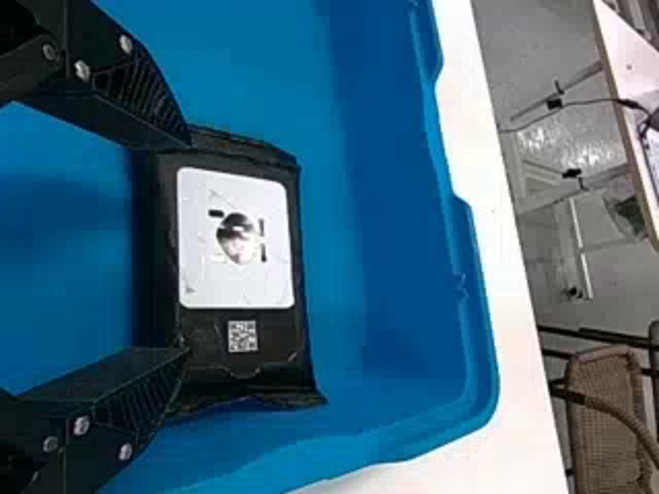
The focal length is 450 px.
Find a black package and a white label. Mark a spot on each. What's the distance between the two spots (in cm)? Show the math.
Black package: at (227, 305), depth: about 20.1 cm
White label: at (233, 208), depth: about 21.4 cm
Difference in the image plane: about 4.5 cm
Depth difference = 21.4 - 20.1 = 1.3 cm
Straight-line distance = sqrt(difference in the image plane^2 + depth difference^2) = sqrt(4.5^2 + 1.3^2) = 4.7 cm
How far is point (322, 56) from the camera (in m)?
0.311
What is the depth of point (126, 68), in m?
0.134
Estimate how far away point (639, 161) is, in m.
0.890
